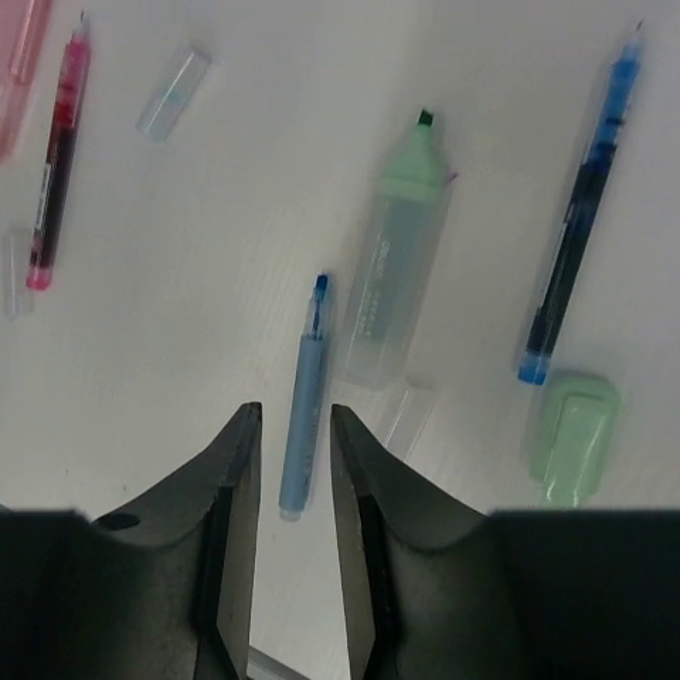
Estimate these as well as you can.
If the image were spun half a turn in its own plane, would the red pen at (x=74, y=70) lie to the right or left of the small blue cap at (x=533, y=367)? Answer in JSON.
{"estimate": "right"}
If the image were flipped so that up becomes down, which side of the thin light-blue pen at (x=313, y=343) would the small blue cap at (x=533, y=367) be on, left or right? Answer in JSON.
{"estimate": "right"}
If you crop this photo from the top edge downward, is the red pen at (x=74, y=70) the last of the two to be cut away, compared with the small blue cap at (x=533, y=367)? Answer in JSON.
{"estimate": "no"}
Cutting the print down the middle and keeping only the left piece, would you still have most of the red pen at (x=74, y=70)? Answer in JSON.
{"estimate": "yes"}
